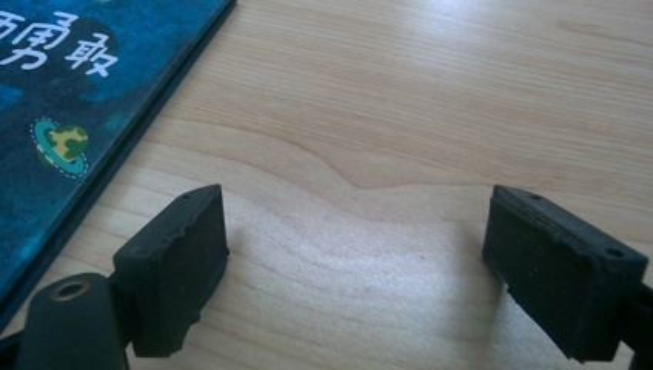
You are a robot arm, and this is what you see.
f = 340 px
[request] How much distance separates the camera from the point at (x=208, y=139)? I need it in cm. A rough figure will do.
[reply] 12
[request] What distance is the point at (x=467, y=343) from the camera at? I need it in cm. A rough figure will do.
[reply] 9
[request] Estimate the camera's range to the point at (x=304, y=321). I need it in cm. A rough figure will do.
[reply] 10
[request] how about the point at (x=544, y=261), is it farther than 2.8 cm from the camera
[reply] yes
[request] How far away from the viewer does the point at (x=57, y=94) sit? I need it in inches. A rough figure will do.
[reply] 5
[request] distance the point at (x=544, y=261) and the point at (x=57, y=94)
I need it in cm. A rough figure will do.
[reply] 16
